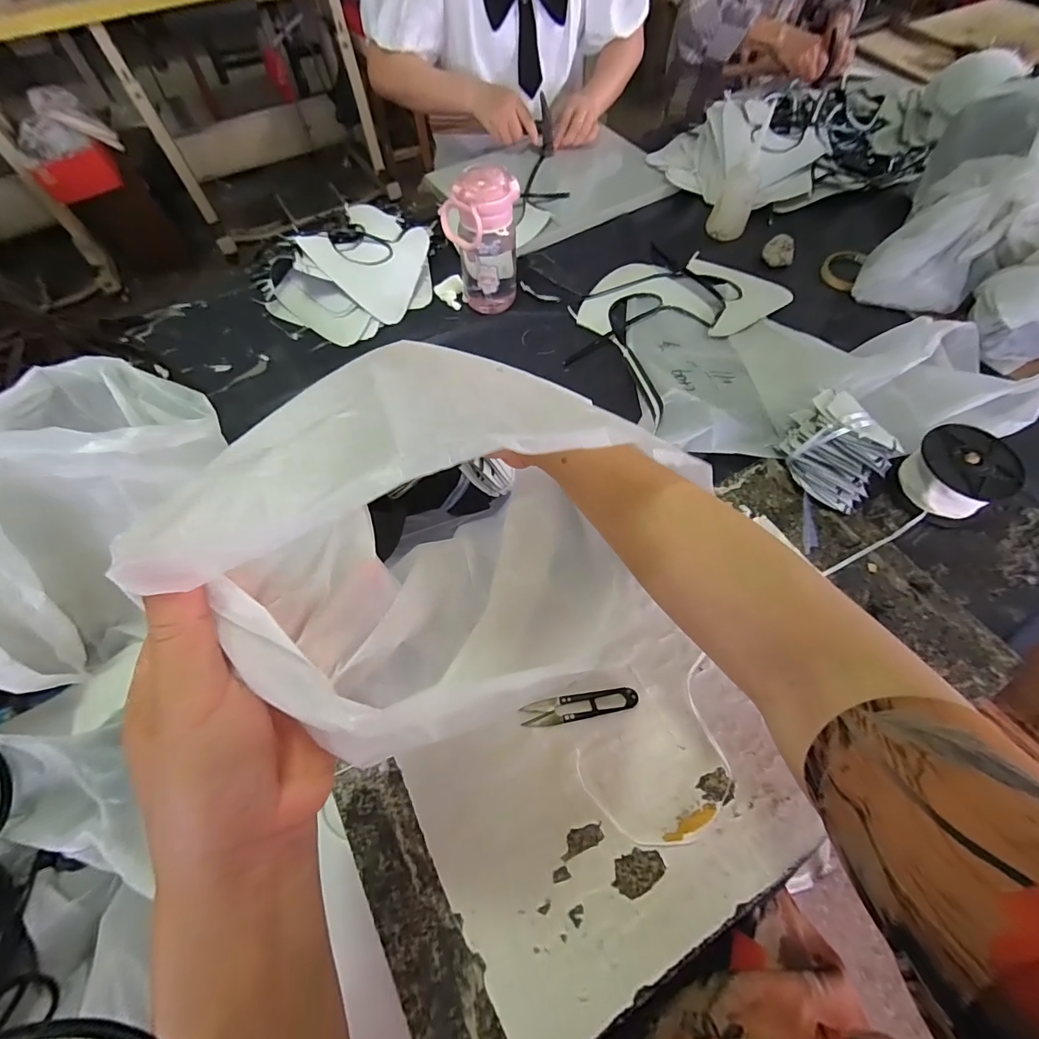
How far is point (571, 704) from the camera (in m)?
0.395
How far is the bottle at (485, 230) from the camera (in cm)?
62.2
